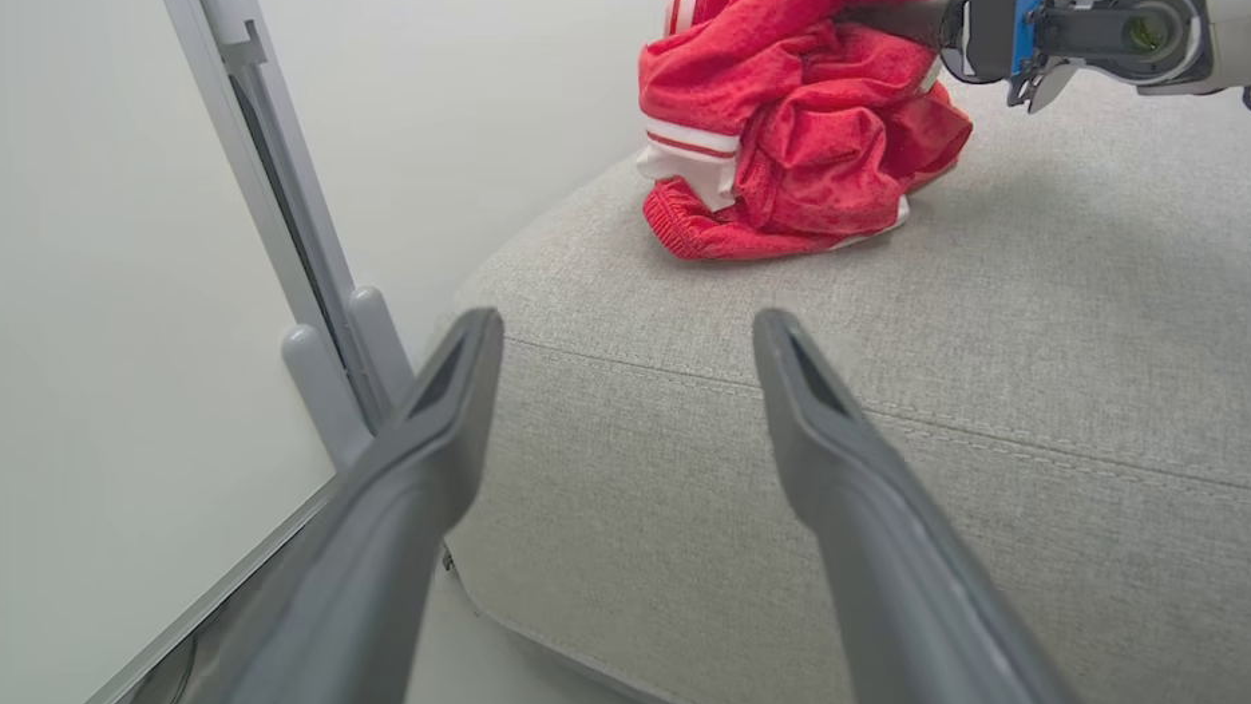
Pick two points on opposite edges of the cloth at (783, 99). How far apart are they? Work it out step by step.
True size: about 14.7 cm
Opposite edges: (647, 124), (928, 73)
Size in the image = sqrt((928 - 647)^2 + (124 - 73)^2) = 286 px
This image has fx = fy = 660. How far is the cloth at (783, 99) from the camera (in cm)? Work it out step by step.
Depth = focal length * true size / size in the image = 660 * 14.7 / 286 = 33.9 cm
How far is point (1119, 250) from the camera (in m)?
0.296
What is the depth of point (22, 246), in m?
0.410
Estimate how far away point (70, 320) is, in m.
0.438
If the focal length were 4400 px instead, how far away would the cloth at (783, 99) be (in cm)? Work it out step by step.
Depth = focal length * true size / size in the image = 4400 * 14.7 / 286 = 226.2 cm
